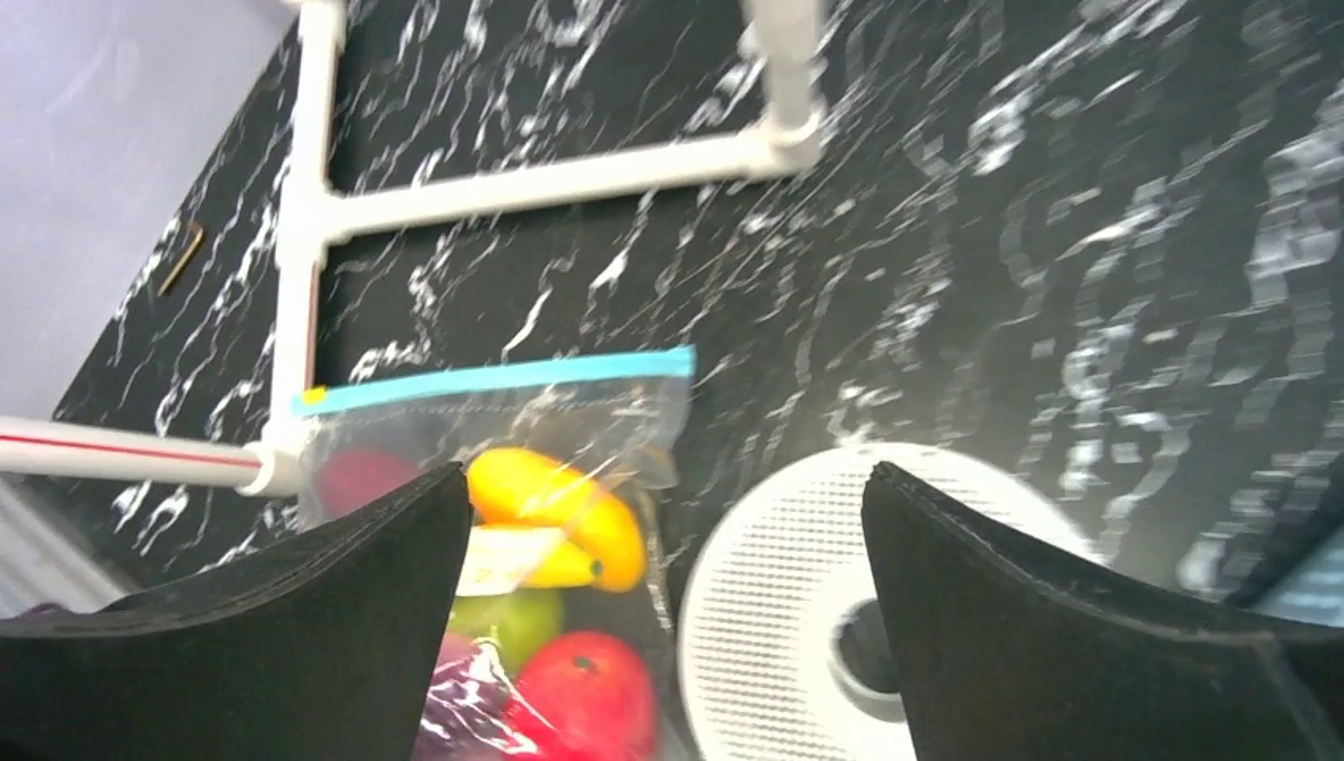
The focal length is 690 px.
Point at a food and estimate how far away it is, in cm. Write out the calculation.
Location: (530, 492)
Opposite edges: (473, 462), (646, 562)
Span in the image = sqrt((646 - 473)^2 + (562 - 462)^2) = 200 px
True span ≈ 11.3 cm
Distance from the camera = focal length * true span / span in the image = 690 * 11.3 / 200 = 39.0 cm
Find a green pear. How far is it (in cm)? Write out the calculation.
Location: (515, 619)
Opposite edges: (502, 595), (513, 672)
Span in the image = sqrt((513 - 502)^2 + (672 - 595)^2) = 78 px
True span ≈ 3.6 cm
Distance from the camera = focal length * true span / span in the image = 690 * 3.6 / 78 = 31.8 cm
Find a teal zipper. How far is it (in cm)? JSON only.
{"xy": [669, 363], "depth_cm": 39.2}
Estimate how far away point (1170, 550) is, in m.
0.35
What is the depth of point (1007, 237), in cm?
40.2
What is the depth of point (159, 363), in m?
0.54
